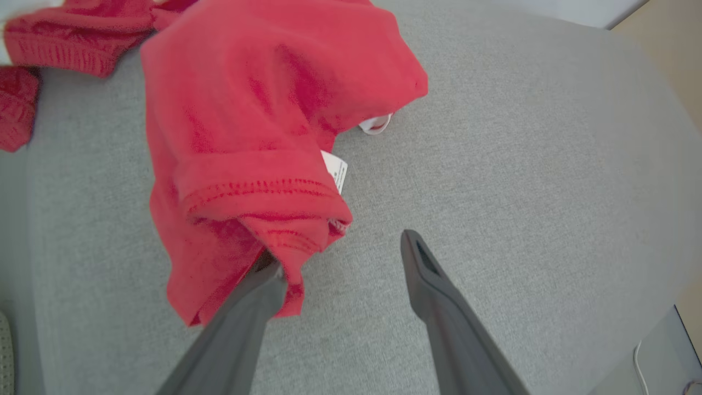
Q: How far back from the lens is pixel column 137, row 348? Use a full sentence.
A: Pixel column 137, row 348 has a depth from the camera of 15 centimeters.
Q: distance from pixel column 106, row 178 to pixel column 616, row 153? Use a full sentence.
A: The vector from pixel column 106, row 178 to pixel column 616, row 153 has a length of 45 centimeters.
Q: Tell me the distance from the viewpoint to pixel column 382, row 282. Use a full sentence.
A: Pixel column 382, row 282 lies at roughly 16 centimeters from the camera.
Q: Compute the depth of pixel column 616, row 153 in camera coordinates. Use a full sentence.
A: From the lens, pixel column 616, row 153 is about 27 centimeters away.
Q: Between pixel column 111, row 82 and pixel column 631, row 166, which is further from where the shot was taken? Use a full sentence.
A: Comparing pixel column 631, row 166 with pixel column 111, row 82, the object at greater depth is pixel column 631, row 166.
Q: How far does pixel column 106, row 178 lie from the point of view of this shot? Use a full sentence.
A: The distance from the camera to pixel column 106, row 178 comes out to 17 centimeters.
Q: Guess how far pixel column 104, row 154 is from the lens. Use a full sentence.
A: The camera sees pixel column 104, row 154 at a depth of 17 centimeters.
